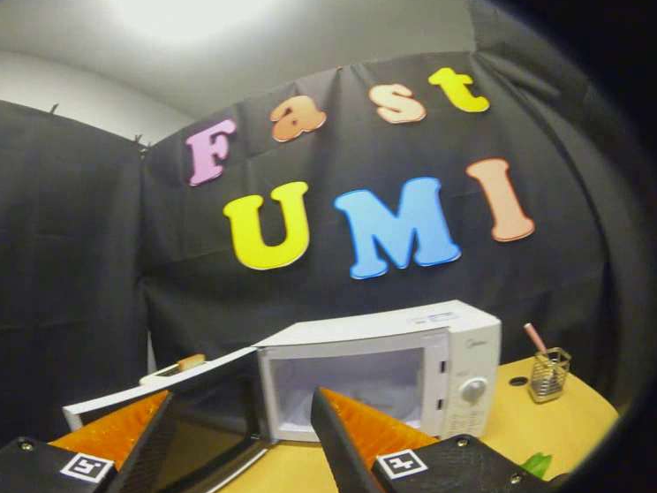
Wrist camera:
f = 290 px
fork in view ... No
the spot at (156, 241) depth value (centimetres) ... 106.3
distance from camera to the square black-and-white coded marker at (87, 466) (centimetres) ... 3.5
